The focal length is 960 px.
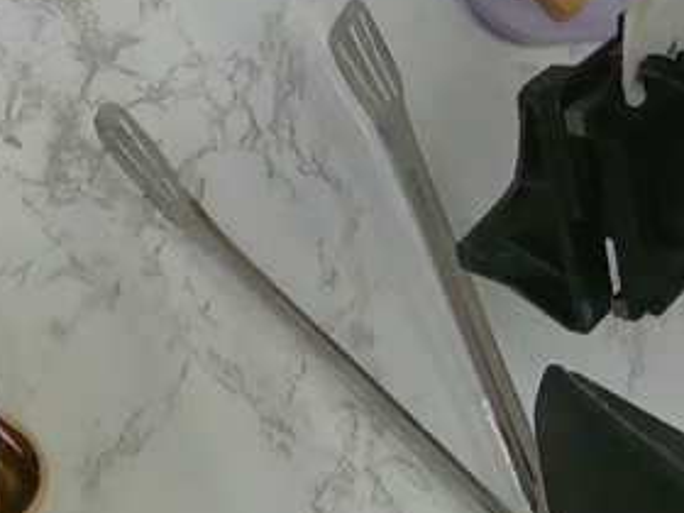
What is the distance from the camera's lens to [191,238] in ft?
1.39

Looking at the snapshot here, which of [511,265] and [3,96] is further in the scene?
[3,96]

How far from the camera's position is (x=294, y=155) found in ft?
1.50

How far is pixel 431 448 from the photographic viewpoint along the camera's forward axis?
41.7 centimetres

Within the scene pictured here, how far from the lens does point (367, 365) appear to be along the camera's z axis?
430mm

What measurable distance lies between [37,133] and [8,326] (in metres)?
0.09

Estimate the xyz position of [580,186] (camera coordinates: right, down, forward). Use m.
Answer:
(0.080, -0.023, 0.332)

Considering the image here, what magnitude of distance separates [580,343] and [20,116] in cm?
28.5

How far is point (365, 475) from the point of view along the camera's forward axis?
0.41 meters

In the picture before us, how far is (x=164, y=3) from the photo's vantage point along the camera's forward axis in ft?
1.53

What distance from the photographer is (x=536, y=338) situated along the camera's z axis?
1.533ft

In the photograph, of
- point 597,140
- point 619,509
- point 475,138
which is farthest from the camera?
point 475,138

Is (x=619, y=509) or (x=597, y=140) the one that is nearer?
(x=619, y=509)

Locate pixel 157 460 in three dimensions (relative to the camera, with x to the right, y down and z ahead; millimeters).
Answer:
(-74, 82, 379)

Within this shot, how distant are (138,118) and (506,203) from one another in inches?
6.88

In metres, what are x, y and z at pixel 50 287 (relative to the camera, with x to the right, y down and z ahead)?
(-0.122, 0.013, 0.391)

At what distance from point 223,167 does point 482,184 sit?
0.14m

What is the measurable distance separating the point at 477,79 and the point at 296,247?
0.497 feet

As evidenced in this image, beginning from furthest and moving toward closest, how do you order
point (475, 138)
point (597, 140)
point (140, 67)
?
point (475, 138)
point (140, 67)
point (597, 140)

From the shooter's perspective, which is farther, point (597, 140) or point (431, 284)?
point (431, 284)

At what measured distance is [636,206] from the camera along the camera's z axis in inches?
12.81

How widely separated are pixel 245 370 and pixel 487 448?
116 millimetres

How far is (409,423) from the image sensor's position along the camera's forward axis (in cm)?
41.9
